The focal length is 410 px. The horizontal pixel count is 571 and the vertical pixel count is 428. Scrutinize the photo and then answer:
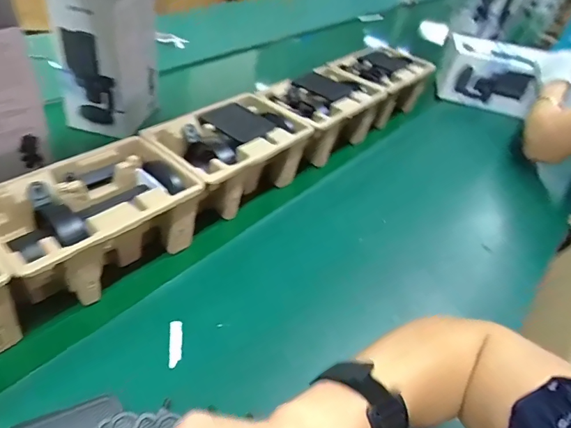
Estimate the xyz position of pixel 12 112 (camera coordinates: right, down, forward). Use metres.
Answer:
(-0.358, -0.133, 0.513)

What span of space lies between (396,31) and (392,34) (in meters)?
0.030

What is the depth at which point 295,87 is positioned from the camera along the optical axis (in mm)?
738

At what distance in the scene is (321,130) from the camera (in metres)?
0.667

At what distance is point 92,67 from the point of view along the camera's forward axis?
2.122 feet

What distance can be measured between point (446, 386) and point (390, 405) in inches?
2.43

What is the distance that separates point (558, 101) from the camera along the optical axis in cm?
86.1

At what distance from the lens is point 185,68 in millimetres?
2405

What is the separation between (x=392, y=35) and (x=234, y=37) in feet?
2.659

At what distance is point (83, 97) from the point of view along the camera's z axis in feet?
2.244

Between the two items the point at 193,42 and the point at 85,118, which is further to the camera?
the point at 193,42

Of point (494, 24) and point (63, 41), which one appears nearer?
point (63, 41)

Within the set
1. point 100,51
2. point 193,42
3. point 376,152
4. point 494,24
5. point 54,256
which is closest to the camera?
point 54,256

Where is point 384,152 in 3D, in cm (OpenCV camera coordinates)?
(18.7, -11.8, 80.5)

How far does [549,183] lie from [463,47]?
39.2 centimetres

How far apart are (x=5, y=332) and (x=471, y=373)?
0.427 metres

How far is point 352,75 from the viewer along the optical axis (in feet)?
2.751

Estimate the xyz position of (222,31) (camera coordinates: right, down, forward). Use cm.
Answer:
(-34.1, -97.5, 216.9)

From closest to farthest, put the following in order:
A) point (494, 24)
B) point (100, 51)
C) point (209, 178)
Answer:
point (209, 178), point (100, 51), point (494, 24)

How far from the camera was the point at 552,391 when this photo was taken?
26.9cm

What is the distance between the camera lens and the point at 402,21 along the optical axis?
77.74 inches

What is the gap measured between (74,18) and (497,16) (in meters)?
1.445

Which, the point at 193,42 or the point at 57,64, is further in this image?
the point at 193,42
